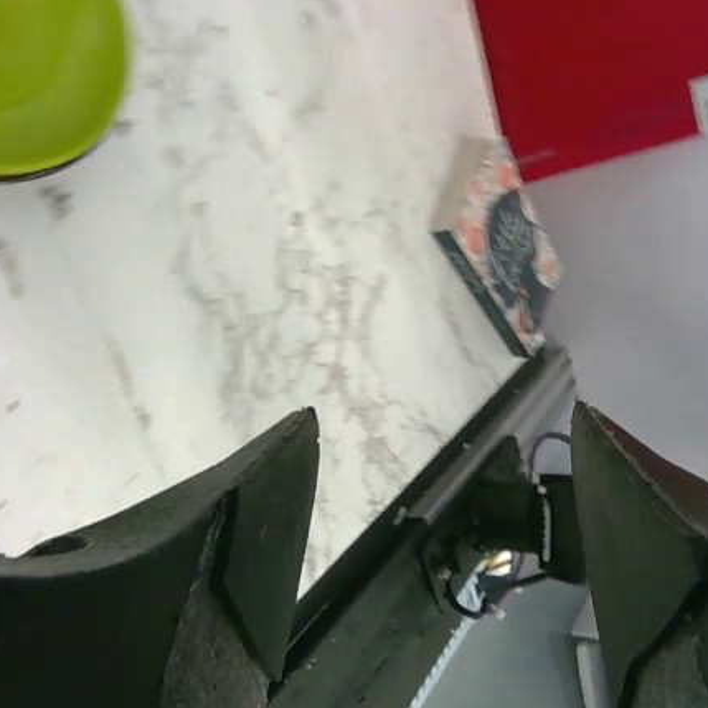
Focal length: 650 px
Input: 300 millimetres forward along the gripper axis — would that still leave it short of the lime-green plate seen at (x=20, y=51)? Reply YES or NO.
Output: NO
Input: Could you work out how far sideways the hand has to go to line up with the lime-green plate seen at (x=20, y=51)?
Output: 187 millimetres left
